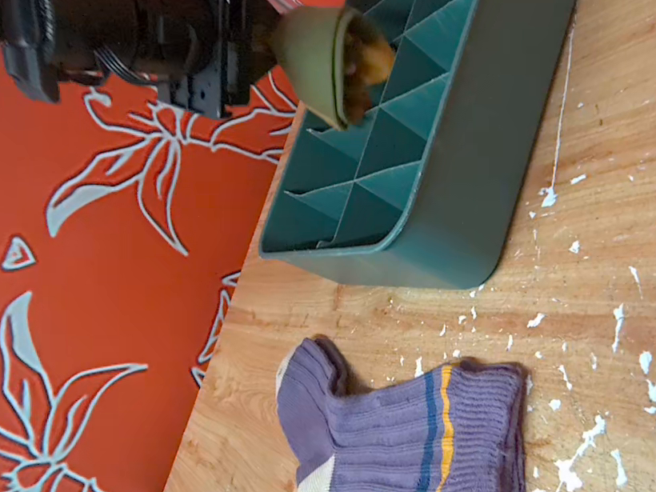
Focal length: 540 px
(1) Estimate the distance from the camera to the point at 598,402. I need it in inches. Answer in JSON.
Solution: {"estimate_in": 9.3}
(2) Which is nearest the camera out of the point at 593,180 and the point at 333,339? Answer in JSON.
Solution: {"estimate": "point at 593,180"}
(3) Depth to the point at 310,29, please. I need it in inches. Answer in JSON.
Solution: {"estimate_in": 16.1}
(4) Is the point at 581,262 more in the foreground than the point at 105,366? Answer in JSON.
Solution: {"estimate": true}
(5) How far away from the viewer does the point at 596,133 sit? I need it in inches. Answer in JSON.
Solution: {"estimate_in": 12.2}
